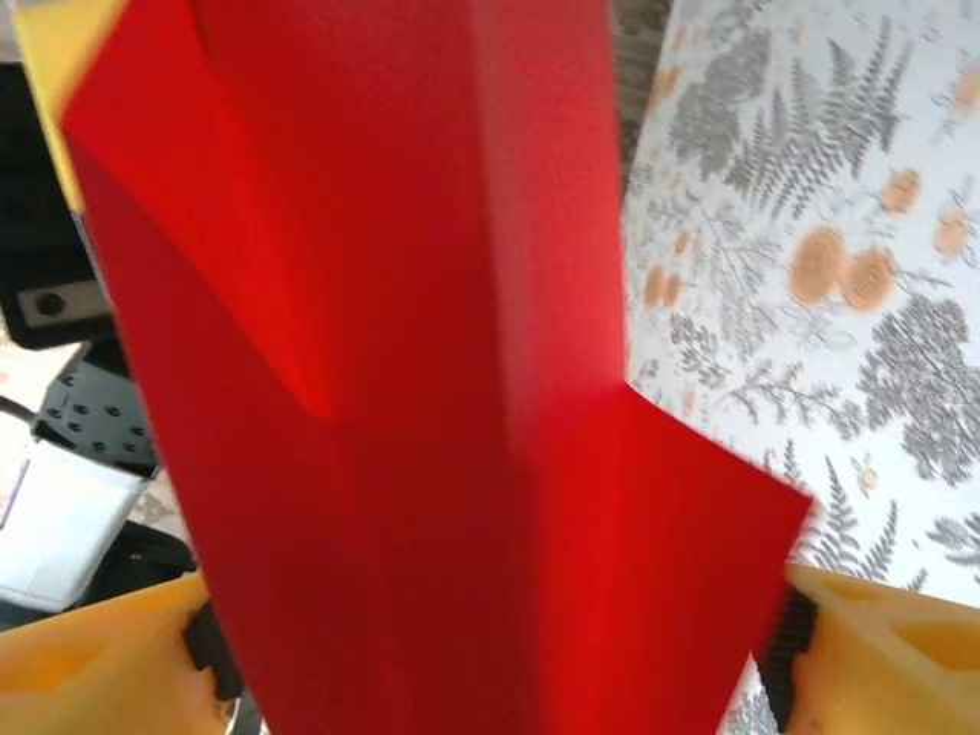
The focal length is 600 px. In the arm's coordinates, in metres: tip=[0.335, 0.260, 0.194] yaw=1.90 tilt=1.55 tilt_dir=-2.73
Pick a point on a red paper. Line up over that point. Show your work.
Red paper: pixel (431, 513)
Spot straight below the gripper: right of the picture
Error right in the picture ≈ 0.027 m (measured parallel to the ground, though from here the point appears left of the landing spot)
Error up in the picture ≈ -0.013 m
Picture right, in the arm's axes = (cos(yaw), sin(yaw)) = (cos(1.90), sin(1.90)) = (-0.323, 0.946)
Picture up, in the arm's axes = (-sin(yaw), cos(yaw)) = (-0.946, -0.323)
Move = error right · picture right + error up · picture up = 0.027 · (-0.323, 0.946) + (-0.013) · (-0.946, -0.323) = (0.004, 0.030) m
New position = tip + move = (0.335, 0.260) + (0.004, 0.030) = (0.339, 0.290) m
Distance to move = √(0.004² + 0.030²) = 0.030 m
Lined up before moving (within 0.02 m)? 0.030 ≥ 0.02, so no
